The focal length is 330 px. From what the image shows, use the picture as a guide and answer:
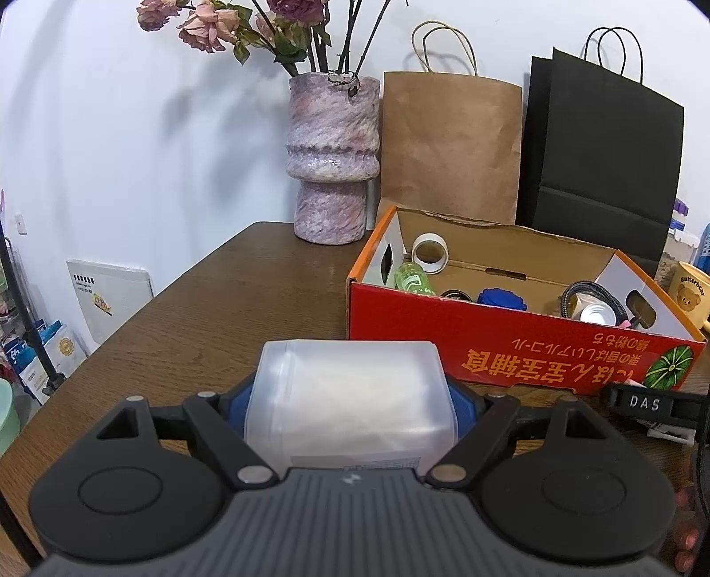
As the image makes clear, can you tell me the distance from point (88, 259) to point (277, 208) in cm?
67.9

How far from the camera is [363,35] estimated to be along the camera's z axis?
40.6 centimetres

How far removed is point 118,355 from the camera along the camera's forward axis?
0.24 meters

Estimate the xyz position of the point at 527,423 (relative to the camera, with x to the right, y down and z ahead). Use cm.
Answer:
(5.2, 3.8, 8.4)

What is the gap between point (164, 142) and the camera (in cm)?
55.1

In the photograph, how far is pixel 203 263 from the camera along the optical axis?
0.41 meters

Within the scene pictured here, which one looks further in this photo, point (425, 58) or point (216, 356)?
point (425, 58)

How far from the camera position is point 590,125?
31.4cm

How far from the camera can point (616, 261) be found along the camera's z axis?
346 mm

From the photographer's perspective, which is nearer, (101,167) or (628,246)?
(628,246)

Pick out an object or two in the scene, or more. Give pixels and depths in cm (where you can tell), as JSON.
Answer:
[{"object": "brown paper bag", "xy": [448, 147], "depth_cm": 41.6}, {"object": "mottled pink vase", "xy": [333, 155], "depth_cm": 39.7}, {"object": "brown wooden tabletop", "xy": [249, 306], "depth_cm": 32.2}, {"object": "frosted plastic container", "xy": [351, 403]}]

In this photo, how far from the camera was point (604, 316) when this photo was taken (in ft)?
0.90

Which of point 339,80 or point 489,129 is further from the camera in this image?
point 489,129

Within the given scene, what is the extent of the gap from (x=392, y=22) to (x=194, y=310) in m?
0.50

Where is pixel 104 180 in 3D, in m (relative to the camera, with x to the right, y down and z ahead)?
(-0.622, -0.288, 0.617)

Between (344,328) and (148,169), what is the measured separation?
61.0 centimetres

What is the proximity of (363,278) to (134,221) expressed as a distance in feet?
2.29

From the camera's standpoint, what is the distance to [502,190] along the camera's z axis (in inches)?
16.58
